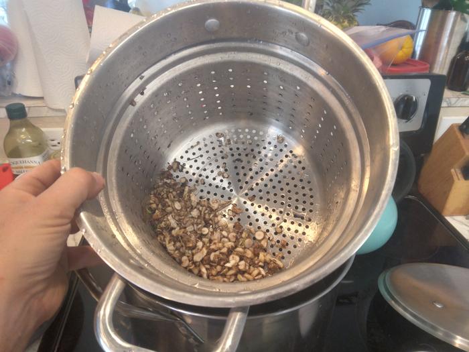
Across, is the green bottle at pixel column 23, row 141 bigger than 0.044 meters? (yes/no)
Yes
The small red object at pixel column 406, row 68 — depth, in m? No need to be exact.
0.75 meters
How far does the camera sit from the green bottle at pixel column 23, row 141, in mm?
734 millimeters
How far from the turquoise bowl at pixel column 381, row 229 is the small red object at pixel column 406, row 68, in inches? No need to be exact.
12 inches
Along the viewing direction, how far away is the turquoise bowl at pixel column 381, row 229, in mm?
646 millimeters
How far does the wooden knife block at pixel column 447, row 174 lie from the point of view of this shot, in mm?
732 millimeters
